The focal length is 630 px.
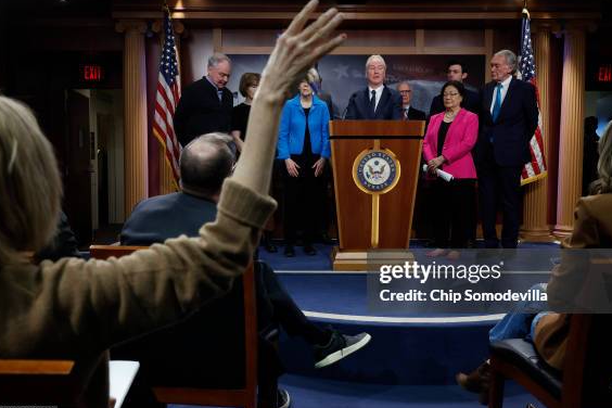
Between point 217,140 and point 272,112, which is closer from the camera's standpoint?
point 272,112

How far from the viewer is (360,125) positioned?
12.6 feet

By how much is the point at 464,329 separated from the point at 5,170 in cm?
244

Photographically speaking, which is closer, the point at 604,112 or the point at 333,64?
the point at 333,64

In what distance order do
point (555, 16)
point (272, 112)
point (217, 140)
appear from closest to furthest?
point (272, 112) < point (217, 140) < point (555, 16)

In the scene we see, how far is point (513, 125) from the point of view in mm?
4235

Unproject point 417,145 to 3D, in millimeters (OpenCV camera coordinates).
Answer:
(682, -356, 3854)

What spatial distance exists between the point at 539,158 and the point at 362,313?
11.1 ft

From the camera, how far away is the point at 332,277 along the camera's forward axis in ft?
12.8

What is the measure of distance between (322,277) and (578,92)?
12.0ft

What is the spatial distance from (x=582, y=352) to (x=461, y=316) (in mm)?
1458

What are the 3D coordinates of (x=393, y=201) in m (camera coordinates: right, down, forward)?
(0.54, -0.02, 3.91)

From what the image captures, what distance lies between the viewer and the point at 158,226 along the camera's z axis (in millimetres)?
1849

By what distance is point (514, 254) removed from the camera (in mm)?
4425

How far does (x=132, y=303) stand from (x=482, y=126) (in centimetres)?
412

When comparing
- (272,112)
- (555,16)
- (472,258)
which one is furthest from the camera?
(555,16)

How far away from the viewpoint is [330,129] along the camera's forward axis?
12.8 ft

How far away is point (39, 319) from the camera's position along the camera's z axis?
2.22 ft

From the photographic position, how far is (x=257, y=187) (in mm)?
696

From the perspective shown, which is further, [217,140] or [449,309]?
[449,309]

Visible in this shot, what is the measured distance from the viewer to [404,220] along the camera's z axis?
3.92 m

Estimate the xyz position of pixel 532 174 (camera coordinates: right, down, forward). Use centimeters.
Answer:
(207, -27, 576)

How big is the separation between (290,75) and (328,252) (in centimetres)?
421
